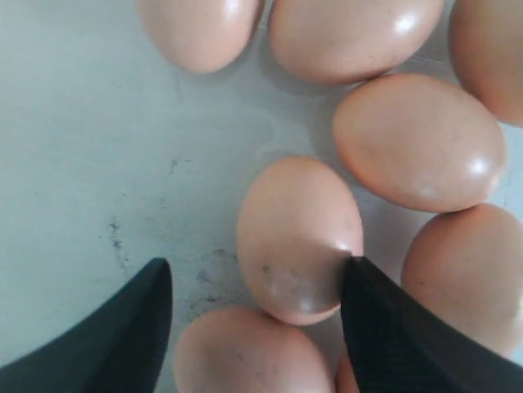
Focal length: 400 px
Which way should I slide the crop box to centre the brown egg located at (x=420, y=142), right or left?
right

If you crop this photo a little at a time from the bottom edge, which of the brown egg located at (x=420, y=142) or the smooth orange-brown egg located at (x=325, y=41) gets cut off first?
the brown egg

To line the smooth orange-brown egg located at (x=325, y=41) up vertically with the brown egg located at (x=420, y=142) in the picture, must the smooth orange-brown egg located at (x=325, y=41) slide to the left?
no

